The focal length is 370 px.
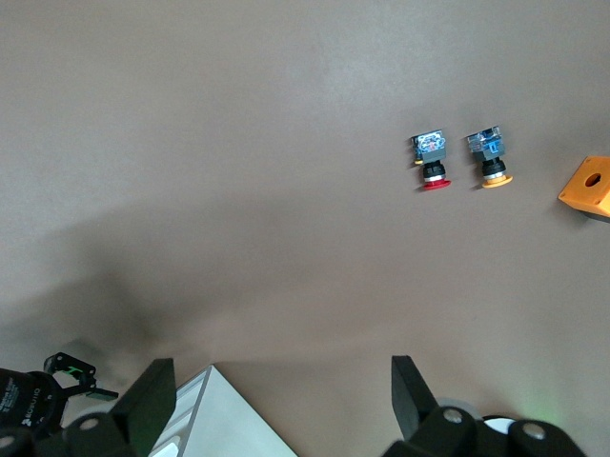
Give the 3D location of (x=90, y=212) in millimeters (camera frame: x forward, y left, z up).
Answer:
(518, 307, 24)

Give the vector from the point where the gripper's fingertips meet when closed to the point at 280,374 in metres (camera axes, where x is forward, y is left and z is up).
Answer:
(0.429, 0.032, -0.174)

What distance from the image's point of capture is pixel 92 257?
1.751 ft

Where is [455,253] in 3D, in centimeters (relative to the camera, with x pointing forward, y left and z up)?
(55.6, -22.3, -3.6)

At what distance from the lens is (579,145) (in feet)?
1.715

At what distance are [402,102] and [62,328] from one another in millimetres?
602

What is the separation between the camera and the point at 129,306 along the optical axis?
55.4 cm

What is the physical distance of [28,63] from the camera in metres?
0.468

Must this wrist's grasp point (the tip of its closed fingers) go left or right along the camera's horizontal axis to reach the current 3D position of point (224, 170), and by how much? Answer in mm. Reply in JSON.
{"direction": "left", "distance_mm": 104}

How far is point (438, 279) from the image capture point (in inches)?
22.24

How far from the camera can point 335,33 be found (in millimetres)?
475

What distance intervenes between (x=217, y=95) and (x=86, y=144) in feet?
0.627

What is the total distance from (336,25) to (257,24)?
102 mm

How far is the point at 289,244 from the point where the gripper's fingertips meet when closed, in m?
0.380

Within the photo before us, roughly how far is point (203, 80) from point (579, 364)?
2.425 feet

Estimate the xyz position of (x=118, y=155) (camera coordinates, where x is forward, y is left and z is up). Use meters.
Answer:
(0.501, 0.258, 0.102)

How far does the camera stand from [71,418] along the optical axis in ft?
1.945

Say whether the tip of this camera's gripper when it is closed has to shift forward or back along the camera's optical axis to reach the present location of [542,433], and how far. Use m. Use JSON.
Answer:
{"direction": "back", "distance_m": 0.072}

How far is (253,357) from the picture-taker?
58.3 cm

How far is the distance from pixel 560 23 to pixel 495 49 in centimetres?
9.0

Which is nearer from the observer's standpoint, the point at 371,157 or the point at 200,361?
the point at 371,157

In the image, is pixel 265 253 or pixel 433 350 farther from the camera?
pixel 433 350

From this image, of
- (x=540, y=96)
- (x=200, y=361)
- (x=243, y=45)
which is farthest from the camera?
(x=200, y=361)

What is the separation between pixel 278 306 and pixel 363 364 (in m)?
0.171

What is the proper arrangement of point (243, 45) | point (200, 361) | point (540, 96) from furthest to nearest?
point (200, 361) > point (540, 96) > point (243, 45)

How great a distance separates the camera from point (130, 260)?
0.537 m
